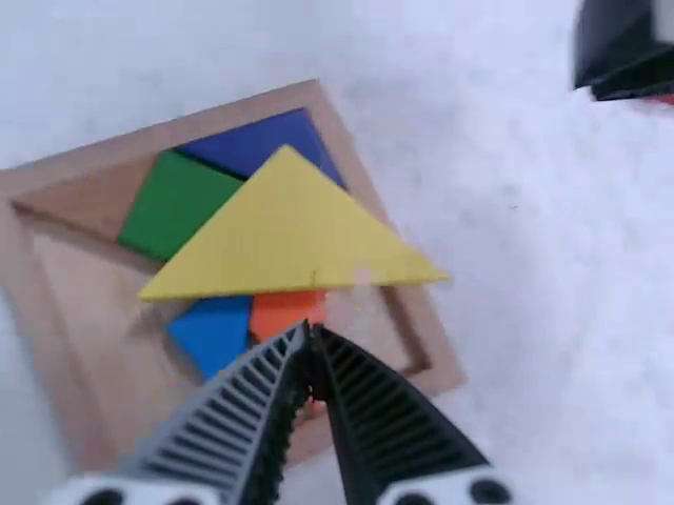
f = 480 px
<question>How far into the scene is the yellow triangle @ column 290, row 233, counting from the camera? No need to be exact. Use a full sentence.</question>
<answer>In camera coordinates, the yellow triangle @ column 290, row 233 has a depth of 144 mm.</answer>
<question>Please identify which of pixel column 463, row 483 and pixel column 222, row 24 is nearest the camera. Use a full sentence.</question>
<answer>Of pixel column 463, row 483 and pixel column 222, row 24, the one in front from the camera's view is pixel column 463, row 483.</answer>
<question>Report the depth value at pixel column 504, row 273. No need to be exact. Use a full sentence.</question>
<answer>In camera coordinates, pixel column 504, row 273 has a depth of 165 mm.</answer>
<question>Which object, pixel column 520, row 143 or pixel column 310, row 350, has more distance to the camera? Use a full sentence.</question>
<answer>Looking at pixel column 520, row 143 and pixel column 310, row 350, the one further back is pixel column 520, row 143.</answer>
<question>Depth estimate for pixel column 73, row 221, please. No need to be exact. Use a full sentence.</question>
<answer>In this image, the depth of pixel column 73, row 221 is roughly 144 mm.</answer>
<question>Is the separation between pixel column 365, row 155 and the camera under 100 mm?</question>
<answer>No</answer>
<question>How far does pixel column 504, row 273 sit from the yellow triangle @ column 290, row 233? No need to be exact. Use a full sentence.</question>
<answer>A string stretched from the yellow triangle @ column 290, row 233 to pixel column 504, row 273 would measure 76 mm.</answer>
